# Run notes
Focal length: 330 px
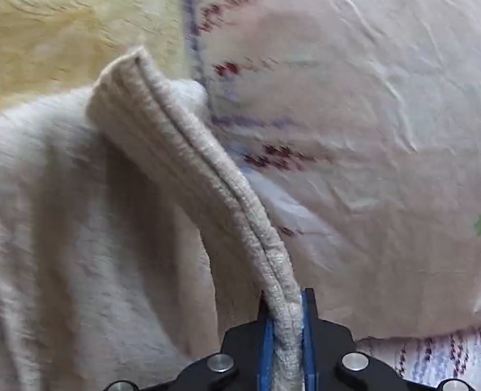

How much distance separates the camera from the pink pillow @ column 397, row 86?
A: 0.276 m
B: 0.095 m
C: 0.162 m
C
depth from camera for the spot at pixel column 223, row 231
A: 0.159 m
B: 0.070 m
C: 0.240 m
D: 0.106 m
D
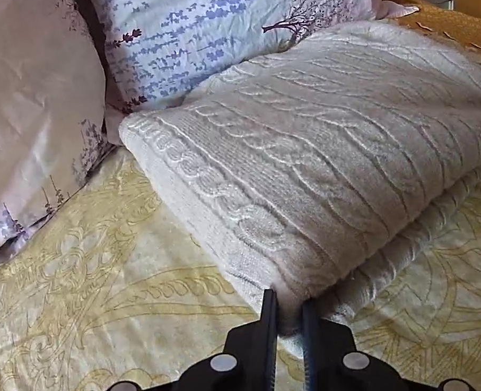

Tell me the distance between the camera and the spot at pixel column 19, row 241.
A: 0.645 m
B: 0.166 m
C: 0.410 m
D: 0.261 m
D
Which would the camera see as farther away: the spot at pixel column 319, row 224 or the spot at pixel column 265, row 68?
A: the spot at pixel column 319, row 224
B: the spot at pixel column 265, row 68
B
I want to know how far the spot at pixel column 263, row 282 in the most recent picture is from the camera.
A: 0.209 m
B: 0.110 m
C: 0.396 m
B
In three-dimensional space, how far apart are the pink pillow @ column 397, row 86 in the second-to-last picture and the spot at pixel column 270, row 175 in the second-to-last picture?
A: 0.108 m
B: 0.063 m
A
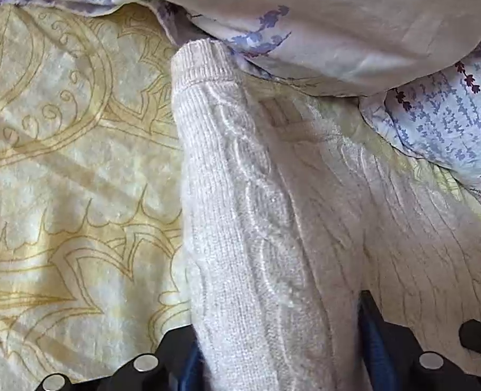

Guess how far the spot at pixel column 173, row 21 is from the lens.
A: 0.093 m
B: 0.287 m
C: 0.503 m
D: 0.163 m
D
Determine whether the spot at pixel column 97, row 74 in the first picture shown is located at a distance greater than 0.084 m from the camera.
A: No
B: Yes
B
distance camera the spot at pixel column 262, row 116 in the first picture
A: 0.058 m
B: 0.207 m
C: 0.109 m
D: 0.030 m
B
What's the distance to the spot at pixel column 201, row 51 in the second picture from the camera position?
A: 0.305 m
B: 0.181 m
A
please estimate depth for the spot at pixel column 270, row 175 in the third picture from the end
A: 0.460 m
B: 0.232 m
B
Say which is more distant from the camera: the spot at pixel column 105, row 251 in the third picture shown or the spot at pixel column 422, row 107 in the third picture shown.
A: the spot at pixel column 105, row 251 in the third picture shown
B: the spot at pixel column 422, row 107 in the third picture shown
B
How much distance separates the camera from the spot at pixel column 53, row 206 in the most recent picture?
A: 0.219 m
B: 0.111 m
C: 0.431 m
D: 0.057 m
B
